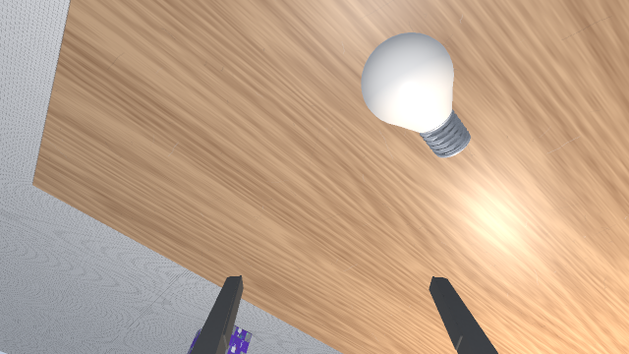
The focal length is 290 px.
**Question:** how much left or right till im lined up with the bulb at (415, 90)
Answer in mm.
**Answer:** 47mm to the right

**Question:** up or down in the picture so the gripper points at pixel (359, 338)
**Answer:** down

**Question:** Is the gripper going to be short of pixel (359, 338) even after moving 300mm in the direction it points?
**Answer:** nope

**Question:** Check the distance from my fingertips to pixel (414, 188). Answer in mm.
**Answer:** about 176mm

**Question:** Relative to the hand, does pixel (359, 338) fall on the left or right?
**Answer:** right

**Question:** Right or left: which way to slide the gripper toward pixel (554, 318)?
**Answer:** right

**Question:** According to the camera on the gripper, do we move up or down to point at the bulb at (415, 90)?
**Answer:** up

